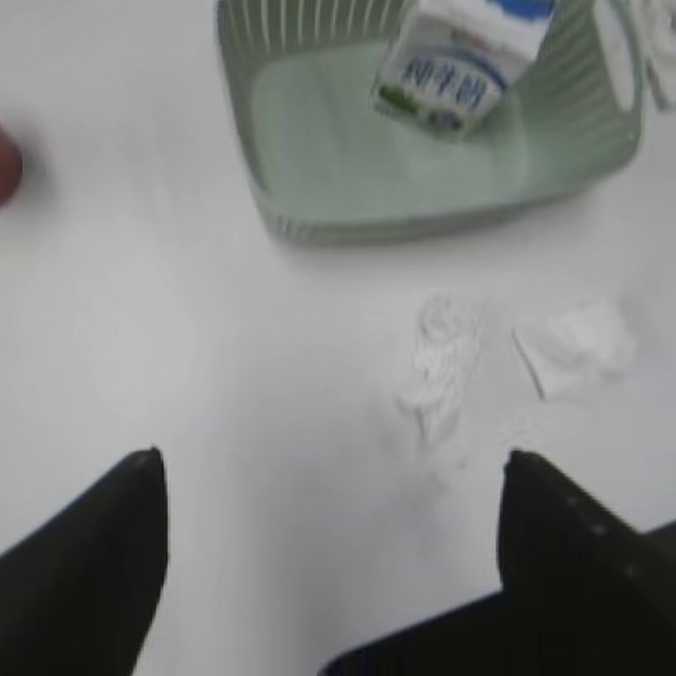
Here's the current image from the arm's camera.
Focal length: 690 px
- how far left right up down to get on the milk
(in millimetres) No need to be exact.
- right: 67 millimeters, then up: 70 millimeters
- How far must you still advance to be level with the milk? (in millimetres) No need to be exact.
- approximately 279 millimeters
